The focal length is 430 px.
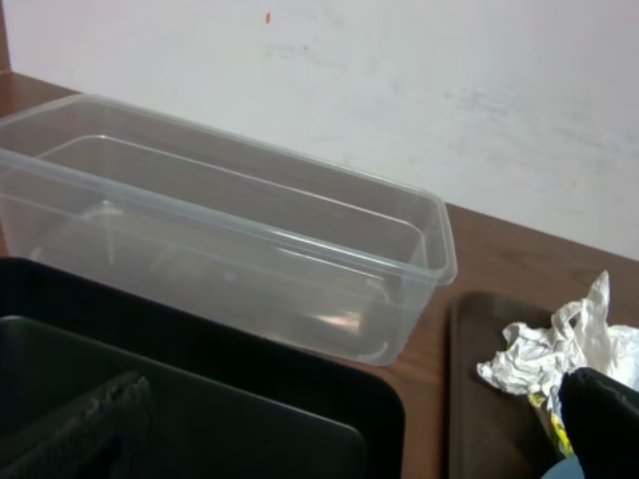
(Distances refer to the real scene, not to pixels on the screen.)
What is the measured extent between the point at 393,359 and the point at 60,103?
321 millimetres

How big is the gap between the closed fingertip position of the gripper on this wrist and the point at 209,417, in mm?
194

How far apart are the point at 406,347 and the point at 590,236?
0.410 meters

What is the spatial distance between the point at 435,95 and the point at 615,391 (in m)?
0.519

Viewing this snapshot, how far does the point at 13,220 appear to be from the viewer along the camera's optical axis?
0.305m

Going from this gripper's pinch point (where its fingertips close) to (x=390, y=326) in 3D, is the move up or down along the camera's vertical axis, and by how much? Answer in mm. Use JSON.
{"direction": "down", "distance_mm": 27}

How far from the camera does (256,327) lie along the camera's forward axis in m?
0.328

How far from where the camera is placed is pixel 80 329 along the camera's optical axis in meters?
0.288

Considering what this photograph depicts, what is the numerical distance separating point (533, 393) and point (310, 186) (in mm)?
244

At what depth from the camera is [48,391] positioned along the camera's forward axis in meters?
0.254

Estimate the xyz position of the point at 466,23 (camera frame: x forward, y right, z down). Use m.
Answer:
(0.494, 0.173, -0.255)

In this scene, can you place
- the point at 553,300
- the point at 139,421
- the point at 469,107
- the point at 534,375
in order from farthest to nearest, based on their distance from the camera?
the point at 469,107, the point at 553,300, the point at 534,375, the point at 139,421

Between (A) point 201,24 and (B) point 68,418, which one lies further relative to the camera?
(A) point 201,24

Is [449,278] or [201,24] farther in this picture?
[201,24]

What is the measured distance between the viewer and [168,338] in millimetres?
277

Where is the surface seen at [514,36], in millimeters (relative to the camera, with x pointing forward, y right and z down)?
(489, 230, -239)

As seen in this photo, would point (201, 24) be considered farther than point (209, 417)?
Yes

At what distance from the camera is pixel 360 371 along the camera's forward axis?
0.858ft

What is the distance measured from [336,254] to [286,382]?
86 millimetres

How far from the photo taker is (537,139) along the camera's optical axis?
539 mm

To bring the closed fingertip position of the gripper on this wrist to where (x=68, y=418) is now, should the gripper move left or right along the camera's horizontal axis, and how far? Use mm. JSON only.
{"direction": "left", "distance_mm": 49}

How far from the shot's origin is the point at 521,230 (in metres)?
0.585

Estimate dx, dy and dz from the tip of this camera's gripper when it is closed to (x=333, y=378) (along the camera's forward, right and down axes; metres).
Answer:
(0.170, 0.002, 0.051)

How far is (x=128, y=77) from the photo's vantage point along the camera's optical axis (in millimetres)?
610

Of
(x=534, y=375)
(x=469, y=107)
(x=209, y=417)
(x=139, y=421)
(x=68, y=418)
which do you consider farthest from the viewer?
(x=469, y=107)

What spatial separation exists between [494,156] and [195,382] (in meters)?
0.467

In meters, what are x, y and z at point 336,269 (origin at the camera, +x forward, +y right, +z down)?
(0.278, 0.011, 0.019)
